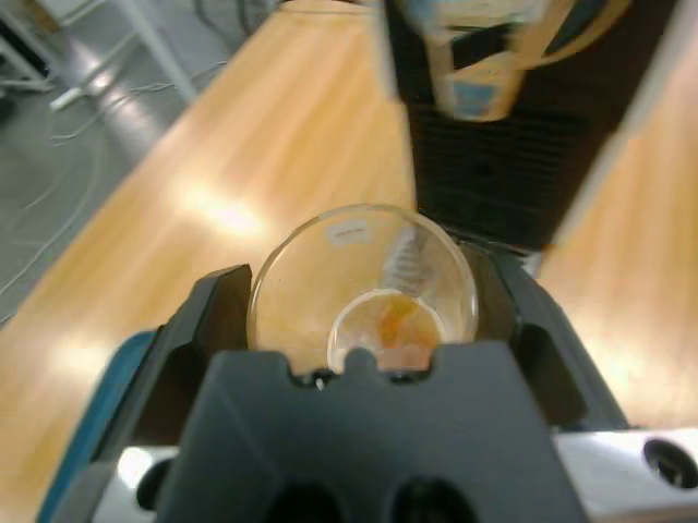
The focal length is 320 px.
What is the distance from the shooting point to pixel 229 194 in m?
0.31

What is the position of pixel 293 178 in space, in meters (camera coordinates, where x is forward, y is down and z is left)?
(0.300, -0.097, 0.058)

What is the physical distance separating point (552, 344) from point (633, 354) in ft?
0.54

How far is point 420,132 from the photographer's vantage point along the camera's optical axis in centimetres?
15.5

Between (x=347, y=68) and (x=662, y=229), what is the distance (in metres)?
0.33

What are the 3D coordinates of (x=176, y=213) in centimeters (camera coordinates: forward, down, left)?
(31.2, -6.7, 17.4)

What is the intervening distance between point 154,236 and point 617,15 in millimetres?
344

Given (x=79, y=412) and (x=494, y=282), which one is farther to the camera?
(x=79, y=412)

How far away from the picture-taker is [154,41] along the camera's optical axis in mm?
1235

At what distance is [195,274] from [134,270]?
6.6 centimetres

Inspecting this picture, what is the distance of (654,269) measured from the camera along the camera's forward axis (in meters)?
0.20

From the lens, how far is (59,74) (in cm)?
219.4

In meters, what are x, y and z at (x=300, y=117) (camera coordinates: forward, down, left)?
(0.336, -0.172, 0.058)

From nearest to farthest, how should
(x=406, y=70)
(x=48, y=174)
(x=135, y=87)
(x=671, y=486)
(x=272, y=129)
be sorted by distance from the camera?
(x=671, y=486) < (x=406, y=70) < (x=272, y=129) < (x=48, y=174) < (x=135, y=87)

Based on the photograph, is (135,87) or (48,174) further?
(135,87)

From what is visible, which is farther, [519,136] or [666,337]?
[666,337]

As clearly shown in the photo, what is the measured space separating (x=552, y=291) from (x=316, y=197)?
0.20 meters

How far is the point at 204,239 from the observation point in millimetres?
290

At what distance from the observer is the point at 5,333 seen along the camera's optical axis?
0.29m

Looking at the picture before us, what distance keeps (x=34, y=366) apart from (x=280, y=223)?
0.799 feet

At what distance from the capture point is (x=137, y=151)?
170.1 cm

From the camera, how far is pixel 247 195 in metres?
0.30

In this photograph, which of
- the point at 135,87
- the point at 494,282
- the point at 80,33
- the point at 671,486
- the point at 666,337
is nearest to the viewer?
the point at 671,486
